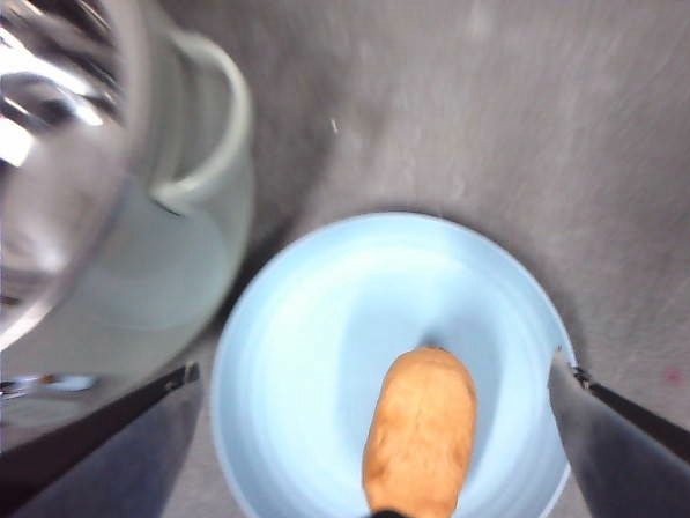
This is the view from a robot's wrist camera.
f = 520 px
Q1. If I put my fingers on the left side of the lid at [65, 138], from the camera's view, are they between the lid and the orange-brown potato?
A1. No.

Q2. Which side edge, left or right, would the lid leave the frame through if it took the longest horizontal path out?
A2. Right.

